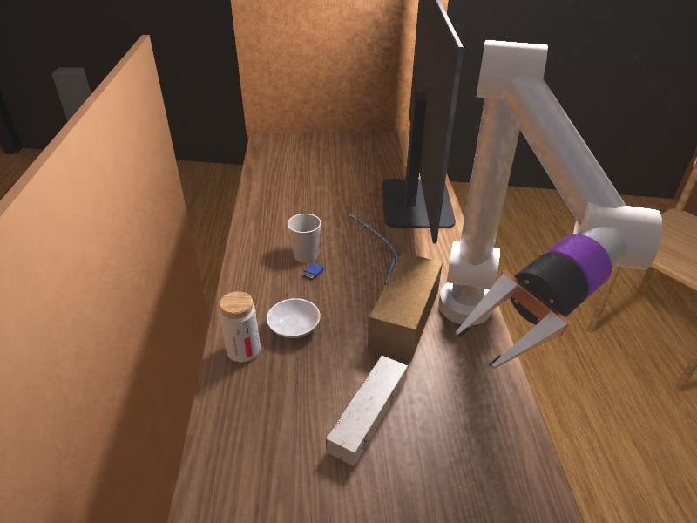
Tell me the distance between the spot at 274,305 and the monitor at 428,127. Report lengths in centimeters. 50.0 cm
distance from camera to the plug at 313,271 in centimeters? 113.3 cm
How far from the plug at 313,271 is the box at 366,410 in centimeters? 38.2 cm
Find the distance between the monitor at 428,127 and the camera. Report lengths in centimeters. 115.0 cm
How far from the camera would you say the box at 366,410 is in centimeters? 83.1 cm
